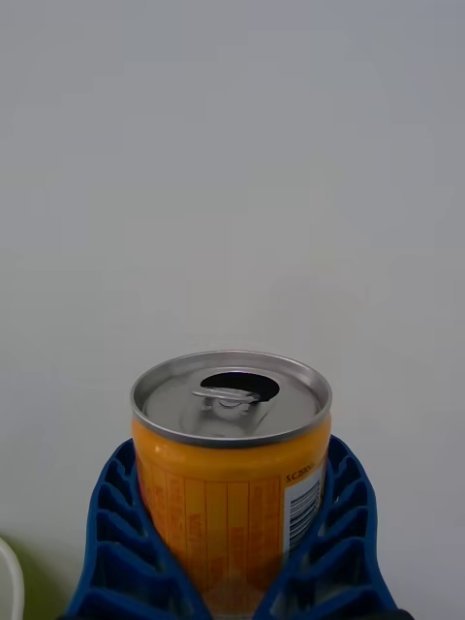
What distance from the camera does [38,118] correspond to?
205mm

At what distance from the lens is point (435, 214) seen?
0.177m

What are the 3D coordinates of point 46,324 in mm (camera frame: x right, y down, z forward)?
(-109, 7, 227)

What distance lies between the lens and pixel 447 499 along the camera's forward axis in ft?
0.698

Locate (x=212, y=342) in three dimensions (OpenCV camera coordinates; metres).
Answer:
(-0.009, 0.016, 0.208)

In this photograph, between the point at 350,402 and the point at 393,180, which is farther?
the point at 350,402

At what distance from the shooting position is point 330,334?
194 mm

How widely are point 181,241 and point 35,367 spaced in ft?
0.411

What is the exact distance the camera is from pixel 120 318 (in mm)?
215

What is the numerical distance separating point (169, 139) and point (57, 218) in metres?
0.077

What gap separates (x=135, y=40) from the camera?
7.49 inches

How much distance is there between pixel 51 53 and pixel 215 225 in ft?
0.420

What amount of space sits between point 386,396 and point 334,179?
113 mm

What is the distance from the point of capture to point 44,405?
24.2 centimetres

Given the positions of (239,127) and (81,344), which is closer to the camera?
(239,127)

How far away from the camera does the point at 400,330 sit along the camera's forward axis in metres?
0.187

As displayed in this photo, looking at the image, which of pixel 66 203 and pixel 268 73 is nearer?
pixel 268 73
